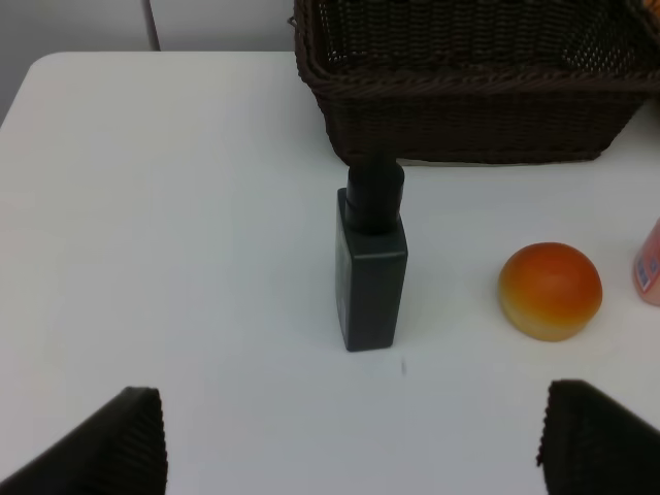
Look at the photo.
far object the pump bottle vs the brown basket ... brown basket
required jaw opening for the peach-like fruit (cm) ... 6.6
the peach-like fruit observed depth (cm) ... 41.0
